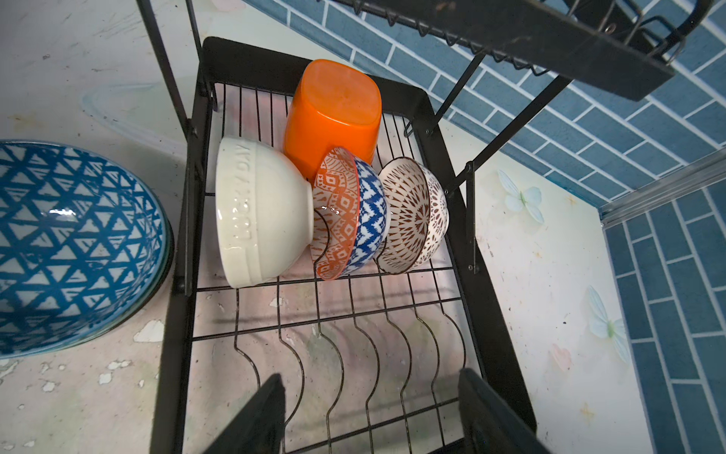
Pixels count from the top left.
If the wrist turned the camera away from the blue bowl at pixel 87,241, would it be turning left or right?
right
In which direction, right or left, would the blue bowl at pixel 87,241 travel across the frame if it were brought toward the middle?
right
